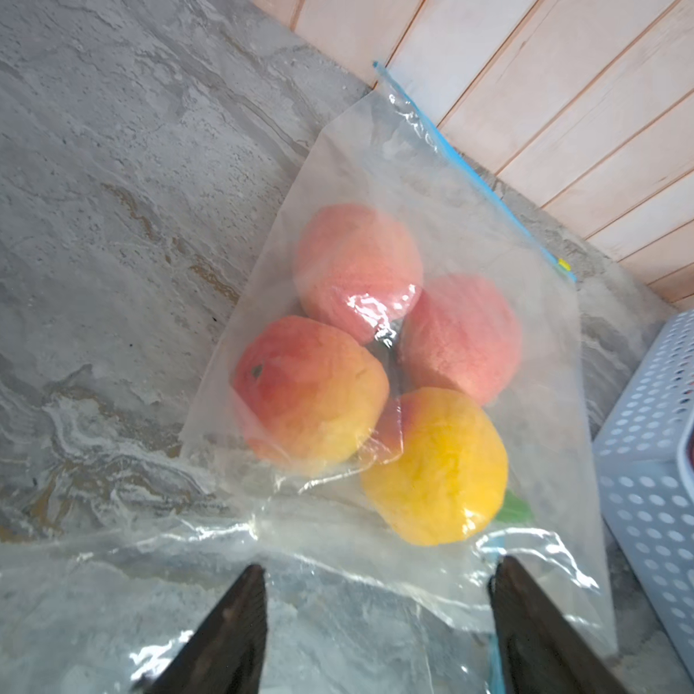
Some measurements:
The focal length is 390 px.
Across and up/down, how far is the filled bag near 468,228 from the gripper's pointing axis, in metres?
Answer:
0.07 m right, 0.03 m up
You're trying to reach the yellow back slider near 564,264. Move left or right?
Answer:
Right
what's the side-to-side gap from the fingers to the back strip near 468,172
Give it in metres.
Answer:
0.08 m right
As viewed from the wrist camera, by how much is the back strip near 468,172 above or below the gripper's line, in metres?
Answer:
0.07 m up
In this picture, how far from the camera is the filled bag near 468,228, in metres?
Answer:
0.34 m
